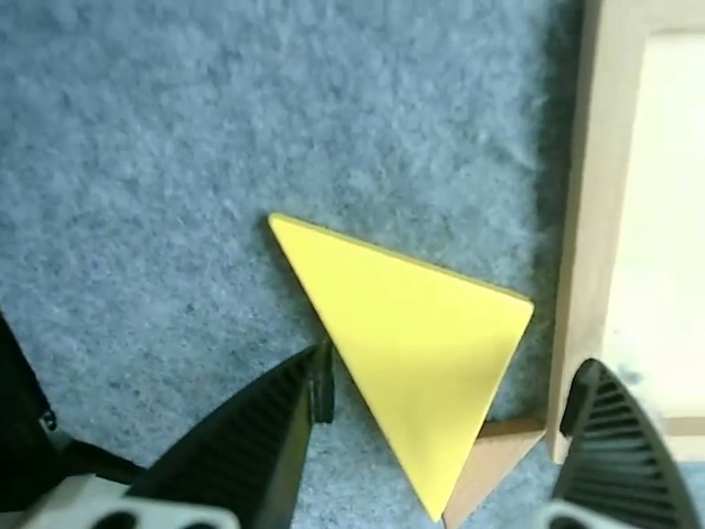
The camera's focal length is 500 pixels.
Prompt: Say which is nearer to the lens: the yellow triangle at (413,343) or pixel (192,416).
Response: yellow triangle at (413,343)

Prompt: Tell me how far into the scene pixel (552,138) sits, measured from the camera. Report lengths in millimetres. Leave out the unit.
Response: 112

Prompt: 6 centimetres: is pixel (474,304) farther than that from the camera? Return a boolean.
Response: True

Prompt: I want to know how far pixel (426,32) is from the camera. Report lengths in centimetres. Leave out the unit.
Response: 10.4

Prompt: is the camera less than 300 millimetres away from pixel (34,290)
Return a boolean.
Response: True

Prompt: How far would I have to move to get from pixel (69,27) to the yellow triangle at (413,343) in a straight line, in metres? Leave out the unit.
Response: 0.104

